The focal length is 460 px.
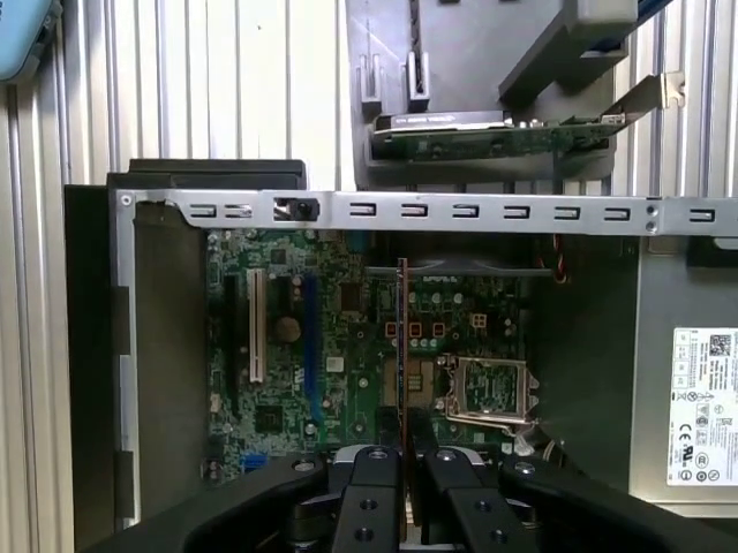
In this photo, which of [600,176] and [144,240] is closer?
[144,240]

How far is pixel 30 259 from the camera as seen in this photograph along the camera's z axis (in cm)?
36.3

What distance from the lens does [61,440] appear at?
14.56 inches

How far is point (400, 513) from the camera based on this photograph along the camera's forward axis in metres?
0.098

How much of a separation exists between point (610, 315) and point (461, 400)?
149mm

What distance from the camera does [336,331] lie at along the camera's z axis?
356mm

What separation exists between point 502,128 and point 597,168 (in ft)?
0.404

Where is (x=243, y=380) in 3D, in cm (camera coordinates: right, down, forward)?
(-9.9, 7.8, 35.7)

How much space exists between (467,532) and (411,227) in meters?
0.132

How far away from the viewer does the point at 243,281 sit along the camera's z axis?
35.2cm

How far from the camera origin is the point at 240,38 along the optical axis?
0.352 m

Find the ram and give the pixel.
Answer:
(400, 347)

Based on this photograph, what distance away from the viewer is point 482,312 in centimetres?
35.5

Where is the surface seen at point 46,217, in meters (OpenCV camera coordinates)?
(-0.259, -0.051, 0.361)

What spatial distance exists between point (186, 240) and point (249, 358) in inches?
3.99

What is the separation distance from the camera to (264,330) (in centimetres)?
35.0

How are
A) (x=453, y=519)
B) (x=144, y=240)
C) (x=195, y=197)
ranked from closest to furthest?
1. (x=453, y=519)
2. (x=195, y=197)
3. (x=144, y=240)

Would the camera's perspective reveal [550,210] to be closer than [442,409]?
Yes

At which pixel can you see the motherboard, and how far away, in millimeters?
[346, 347], 357 millimeters
